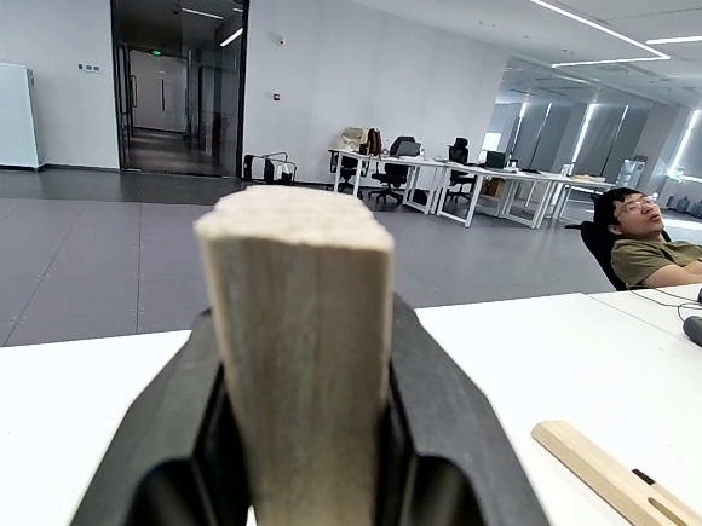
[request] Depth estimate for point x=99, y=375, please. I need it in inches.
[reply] The depth is 13.5 inches.
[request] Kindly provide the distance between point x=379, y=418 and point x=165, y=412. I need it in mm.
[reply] Estimated: 34 millimeters.
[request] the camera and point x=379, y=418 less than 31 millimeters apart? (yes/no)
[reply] No
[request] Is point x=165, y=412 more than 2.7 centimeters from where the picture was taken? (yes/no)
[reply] Yes
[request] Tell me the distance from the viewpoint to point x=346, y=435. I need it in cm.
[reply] Maybe 5.9 centimeters.
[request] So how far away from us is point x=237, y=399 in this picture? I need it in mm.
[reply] Point x=237, y=399 sits about 58 millimeters away.
